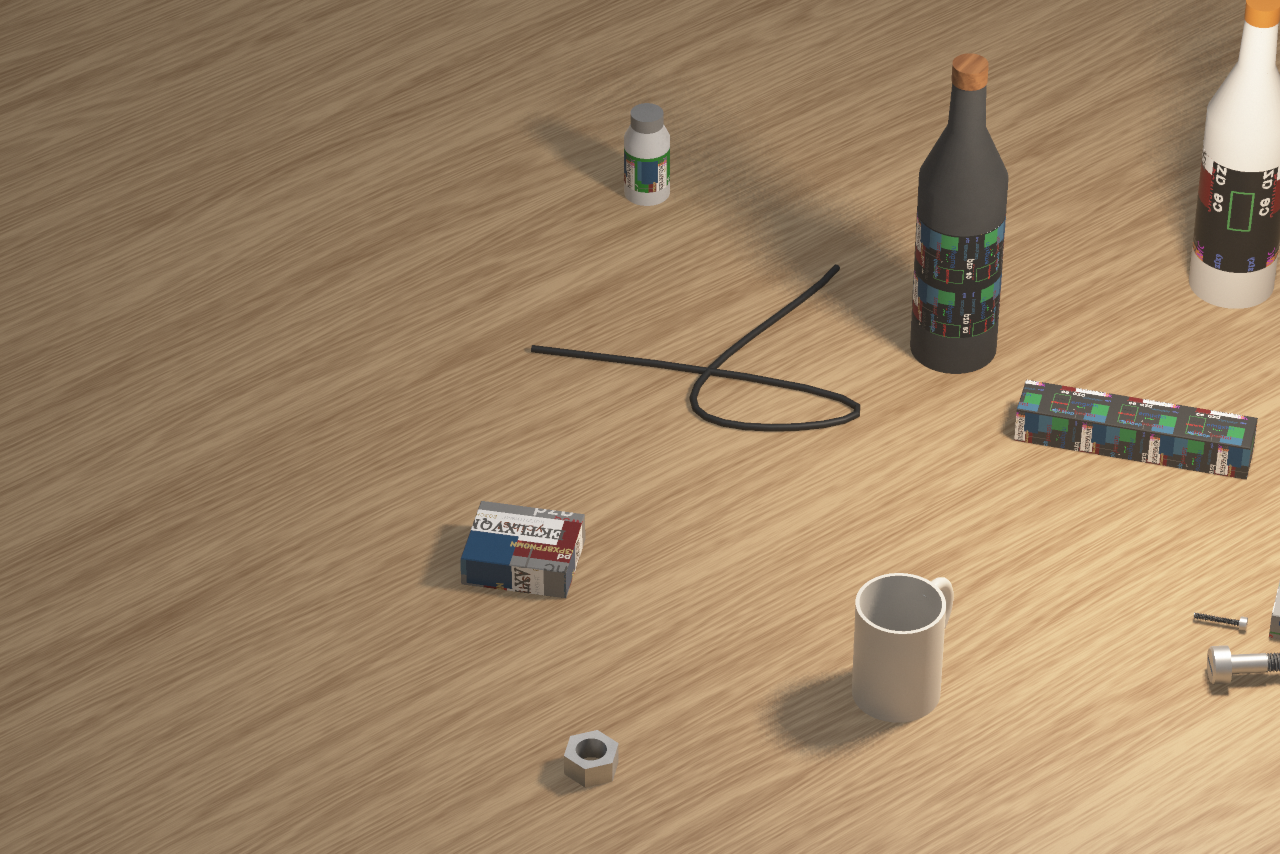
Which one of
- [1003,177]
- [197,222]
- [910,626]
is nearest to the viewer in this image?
[910,626]

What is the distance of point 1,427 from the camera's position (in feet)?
11.297

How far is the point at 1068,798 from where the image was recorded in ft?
10.157

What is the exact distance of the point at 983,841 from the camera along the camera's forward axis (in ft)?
10.041

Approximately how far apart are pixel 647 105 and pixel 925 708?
2.443 feet

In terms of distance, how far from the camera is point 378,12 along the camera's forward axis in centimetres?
393.1

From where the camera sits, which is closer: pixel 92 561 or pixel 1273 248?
pixel 92 561

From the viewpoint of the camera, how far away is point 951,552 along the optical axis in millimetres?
3316

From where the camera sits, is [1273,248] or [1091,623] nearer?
[1091,623]

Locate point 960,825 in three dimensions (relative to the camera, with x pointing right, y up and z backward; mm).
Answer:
(246, -305, -3074)

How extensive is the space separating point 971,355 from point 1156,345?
0.171m

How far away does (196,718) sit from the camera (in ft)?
10.389

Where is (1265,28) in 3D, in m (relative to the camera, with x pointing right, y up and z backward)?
(0.531, 0.338, -3.404)

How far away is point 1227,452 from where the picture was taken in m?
3.372

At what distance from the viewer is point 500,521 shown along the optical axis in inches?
130.04

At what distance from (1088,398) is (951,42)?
1.952ft

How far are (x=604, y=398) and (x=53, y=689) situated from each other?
1.863ft
